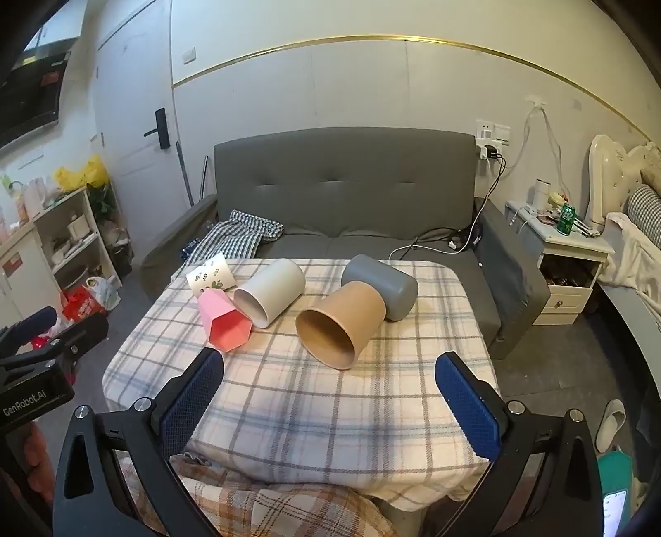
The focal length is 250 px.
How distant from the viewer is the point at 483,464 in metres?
0.175

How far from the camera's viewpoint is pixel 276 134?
37.46 inches

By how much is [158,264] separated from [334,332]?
0.847 metres

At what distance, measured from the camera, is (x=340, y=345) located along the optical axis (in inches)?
13.24

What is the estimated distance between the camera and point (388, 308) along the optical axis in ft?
1.122

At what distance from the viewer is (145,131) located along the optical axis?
3.519 feet

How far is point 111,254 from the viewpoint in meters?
1.450

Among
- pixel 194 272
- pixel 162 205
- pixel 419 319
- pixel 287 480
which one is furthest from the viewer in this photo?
pixel 162 205

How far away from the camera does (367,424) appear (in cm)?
23.9

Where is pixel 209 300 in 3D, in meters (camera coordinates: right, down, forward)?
(-0.179, 0.034, 0.345)

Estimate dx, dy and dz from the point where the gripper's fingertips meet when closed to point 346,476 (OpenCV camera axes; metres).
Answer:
(0.014, 0.155, 0.062)

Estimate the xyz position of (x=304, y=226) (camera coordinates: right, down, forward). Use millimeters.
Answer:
(-113, -222, 1082)

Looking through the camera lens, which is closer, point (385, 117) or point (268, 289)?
point (268, 289)

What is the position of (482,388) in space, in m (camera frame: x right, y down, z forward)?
(0.054, 0.039, 0.072)

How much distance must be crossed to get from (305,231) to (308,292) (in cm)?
69.3

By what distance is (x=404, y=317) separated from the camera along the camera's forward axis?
372 millimetres

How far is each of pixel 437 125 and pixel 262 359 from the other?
106.8 cm

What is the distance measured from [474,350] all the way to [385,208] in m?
0.771

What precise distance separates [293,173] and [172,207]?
0.935m

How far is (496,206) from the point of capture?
0.992 metres

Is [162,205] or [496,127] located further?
[162,205]

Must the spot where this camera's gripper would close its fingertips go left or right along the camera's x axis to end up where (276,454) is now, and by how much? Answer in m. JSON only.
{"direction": "left", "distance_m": 0.057}

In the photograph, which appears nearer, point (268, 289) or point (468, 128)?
point (268, 289)

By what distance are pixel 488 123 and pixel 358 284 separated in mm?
1032

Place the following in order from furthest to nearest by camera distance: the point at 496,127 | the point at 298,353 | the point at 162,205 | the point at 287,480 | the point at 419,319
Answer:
1. the point at 162,205
2. the point at 496,127
3. the point at 419,319
4. the point at 298,353
5. the point at 287,480

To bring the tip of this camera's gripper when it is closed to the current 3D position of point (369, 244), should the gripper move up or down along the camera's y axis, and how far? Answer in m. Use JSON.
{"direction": "up", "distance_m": 0.164}

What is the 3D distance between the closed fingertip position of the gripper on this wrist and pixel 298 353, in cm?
21.6
